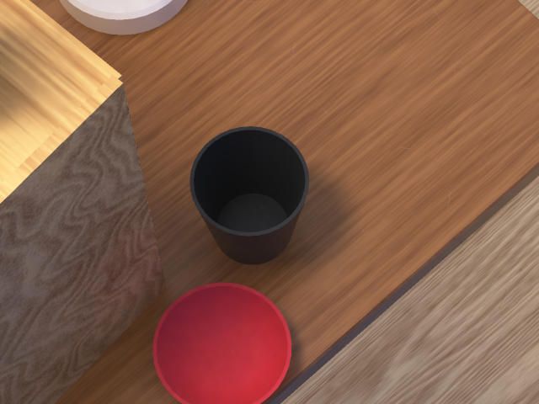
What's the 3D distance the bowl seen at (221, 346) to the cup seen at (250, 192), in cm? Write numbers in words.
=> thirteen centimetres
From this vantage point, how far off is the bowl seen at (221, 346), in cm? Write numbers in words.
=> one hundred forty-five centimetres
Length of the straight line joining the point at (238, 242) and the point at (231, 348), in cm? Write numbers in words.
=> nine centimetres
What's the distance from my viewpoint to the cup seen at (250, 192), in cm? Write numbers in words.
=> one hundred fifty centimetres
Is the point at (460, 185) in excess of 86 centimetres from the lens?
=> yes
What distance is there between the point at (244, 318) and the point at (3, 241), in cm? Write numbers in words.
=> thirty-five centimetres
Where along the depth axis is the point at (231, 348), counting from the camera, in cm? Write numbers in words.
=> one hundred forty-five centimetres
